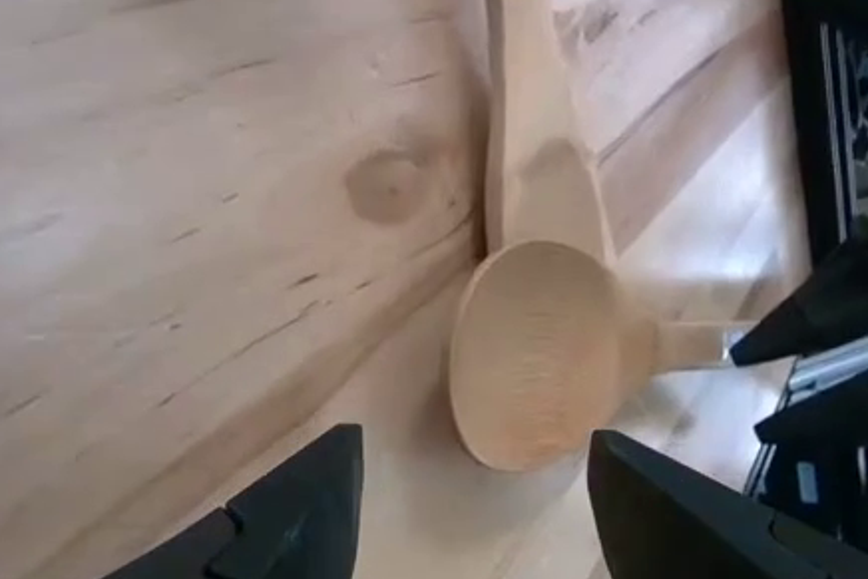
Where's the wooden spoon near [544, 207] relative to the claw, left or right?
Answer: right
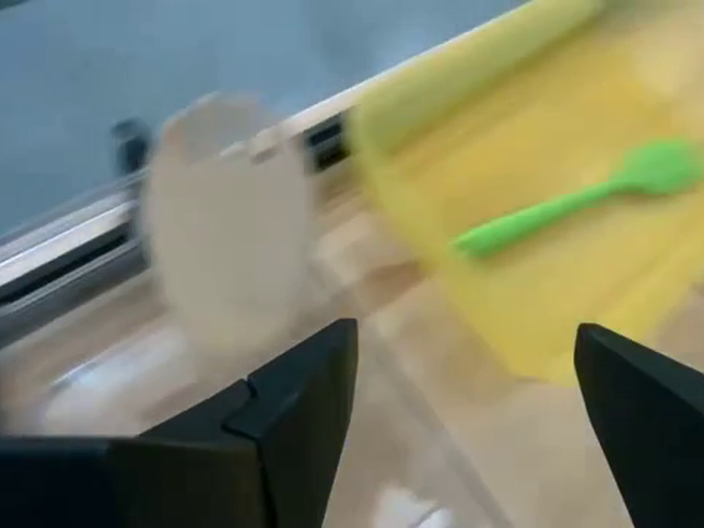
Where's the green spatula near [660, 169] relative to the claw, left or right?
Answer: right
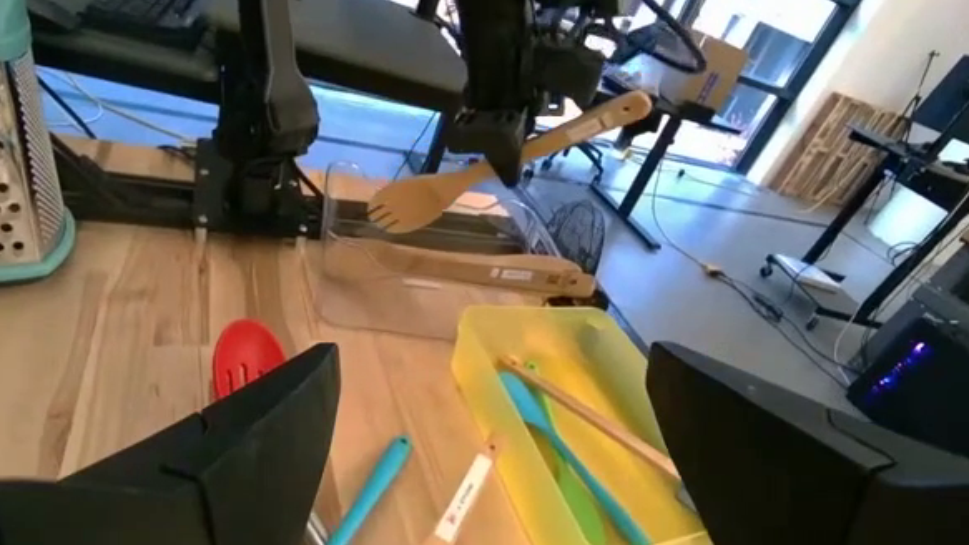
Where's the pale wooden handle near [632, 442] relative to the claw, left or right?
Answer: right
